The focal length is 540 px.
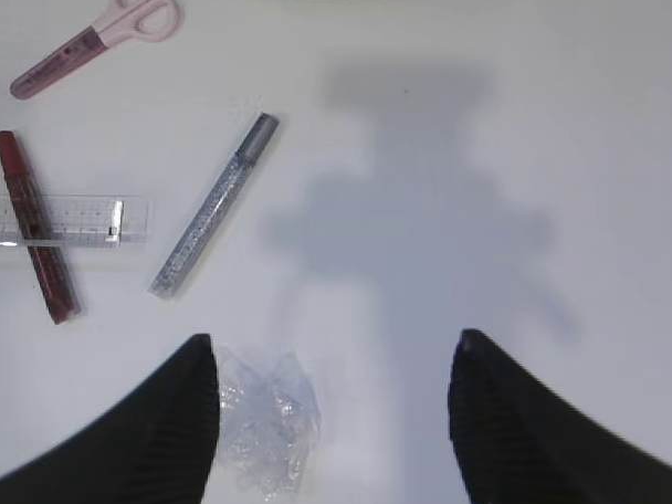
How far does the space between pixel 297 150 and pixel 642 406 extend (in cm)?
24.3

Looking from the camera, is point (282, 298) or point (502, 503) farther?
point (282, 298)

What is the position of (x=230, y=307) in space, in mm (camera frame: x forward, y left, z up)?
(329, 64, -34)

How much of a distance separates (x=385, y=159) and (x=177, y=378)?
0.837 feet

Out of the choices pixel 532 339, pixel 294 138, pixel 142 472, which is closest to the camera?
pixel 142 472

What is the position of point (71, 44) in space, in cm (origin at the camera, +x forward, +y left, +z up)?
(35.4, 17.3, 13.6)

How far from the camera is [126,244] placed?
1.113ft

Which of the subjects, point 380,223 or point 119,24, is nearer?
point 380,223

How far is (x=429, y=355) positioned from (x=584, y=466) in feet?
0.807

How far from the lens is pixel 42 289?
0.329m

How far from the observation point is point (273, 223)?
1.092 ft

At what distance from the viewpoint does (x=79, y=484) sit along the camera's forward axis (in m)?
0.067

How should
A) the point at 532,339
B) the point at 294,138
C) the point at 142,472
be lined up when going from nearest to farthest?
the point at 142,472 → the point at 532,339 → the point at 294,138

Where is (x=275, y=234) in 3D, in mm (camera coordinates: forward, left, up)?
(332, 37, 11)

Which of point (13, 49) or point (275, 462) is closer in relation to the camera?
point (275, 462)

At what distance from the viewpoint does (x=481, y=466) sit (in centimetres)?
10.2

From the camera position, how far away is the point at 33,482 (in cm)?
6.8

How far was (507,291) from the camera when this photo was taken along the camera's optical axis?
0.314 m

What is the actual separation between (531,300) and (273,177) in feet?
0.555

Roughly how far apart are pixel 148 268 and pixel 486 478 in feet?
0.914

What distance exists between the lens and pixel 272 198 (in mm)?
335

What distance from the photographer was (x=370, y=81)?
0.339 metres

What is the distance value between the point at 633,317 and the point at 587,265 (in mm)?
37
